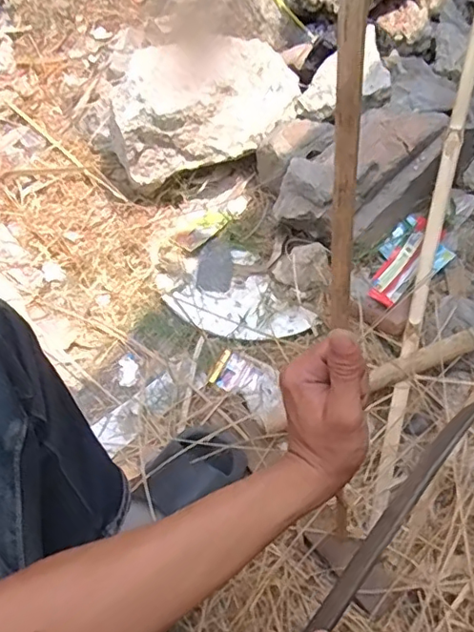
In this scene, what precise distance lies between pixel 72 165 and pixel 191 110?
336 mm

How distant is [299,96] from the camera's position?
1055mm

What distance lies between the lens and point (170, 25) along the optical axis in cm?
140.0

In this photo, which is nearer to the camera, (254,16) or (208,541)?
(208,541)

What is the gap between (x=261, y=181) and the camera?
3.354 ft

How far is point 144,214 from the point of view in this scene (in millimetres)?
1077

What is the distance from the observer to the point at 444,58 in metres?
1.131

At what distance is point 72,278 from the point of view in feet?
3.384

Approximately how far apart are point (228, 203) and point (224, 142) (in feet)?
0.383

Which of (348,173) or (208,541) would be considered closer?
(348,173)

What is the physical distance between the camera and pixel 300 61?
3.674 ft

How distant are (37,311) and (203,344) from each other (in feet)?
1.034

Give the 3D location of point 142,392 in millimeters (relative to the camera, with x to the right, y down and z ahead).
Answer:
(-150, 122, 893)

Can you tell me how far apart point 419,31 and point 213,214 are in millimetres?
587

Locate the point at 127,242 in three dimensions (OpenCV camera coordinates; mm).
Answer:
(-204, -136, 1048)

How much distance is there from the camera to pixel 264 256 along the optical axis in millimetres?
1003

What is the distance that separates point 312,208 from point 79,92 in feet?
2.064

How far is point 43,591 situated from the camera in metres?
0.346

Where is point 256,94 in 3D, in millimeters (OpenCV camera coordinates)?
(35, -406, 1032)

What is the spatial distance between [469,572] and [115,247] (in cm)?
77.2

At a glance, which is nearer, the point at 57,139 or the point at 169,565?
the point at 169,565

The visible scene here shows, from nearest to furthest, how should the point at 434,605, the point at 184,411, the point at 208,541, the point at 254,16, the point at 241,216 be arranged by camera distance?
the point at 208,541, the point at 434,605, the point at 184,411, the point at 241,216, the point at 254,16

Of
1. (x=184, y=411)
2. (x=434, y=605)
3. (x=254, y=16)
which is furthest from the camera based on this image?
(x=254, y=16)
